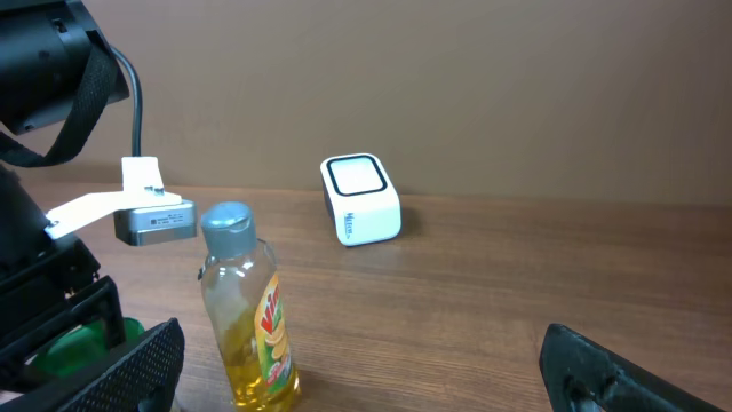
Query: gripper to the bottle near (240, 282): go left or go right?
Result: Left.
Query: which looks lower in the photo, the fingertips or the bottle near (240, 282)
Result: The fingertips.
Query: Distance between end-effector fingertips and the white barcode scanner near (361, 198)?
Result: 39.1 centimeters.
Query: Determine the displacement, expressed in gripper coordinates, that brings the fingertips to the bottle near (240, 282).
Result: Left 7.5 centimeters, then down 6.6 centimeters, then forward 11.4 centimeters.
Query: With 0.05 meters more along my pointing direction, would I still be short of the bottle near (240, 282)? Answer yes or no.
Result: Yes.
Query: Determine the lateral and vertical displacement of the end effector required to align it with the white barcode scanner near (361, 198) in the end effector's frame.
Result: Left 0.3 centimeters, then down 12.2 centimeters.
